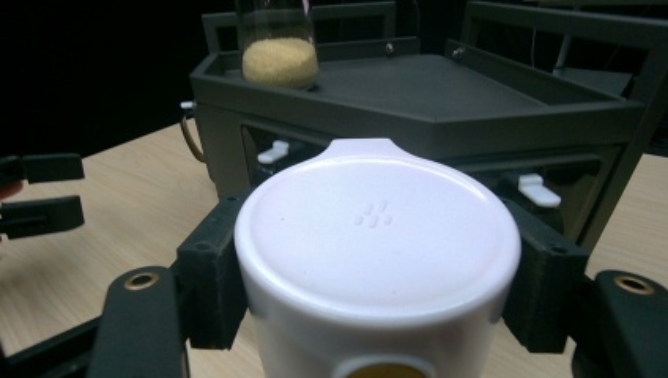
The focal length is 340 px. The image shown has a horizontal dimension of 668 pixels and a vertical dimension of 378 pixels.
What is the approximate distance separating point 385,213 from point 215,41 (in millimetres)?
346

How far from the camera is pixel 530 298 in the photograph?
7.2cm

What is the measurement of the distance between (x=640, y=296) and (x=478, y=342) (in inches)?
1.13

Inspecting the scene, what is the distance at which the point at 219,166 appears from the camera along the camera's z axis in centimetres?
30.5

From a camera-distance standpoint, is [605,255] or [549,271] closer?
[549,271]

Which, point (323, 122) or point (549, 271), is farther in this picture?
point (323, 122)

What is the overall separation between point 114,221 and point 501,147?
14.85 inches

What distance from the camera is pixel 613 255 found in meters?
0.305

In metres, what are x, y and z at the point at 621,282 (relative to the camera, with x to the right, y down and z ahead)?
(0.054, 0.017, 0.063)

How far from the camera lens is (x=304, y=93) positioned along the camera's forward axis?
213mm

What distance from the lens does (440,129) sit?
0.169 m

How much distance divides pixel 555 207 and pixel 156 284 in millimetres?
182

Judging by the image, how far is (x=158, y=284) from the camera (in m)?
0.064

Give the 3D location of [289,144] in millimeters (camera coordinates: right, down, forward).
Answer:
(-30, -31, 234)

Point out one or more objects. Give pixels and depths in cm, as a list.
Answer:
- stand [473,101]: 25.3 cm

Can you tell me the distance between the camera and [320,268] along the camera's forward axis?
0.204 feet

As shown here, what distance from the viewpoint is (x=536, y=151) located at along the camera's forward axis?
18.5cm

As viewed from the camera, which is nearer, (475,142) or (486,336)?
(486,336)
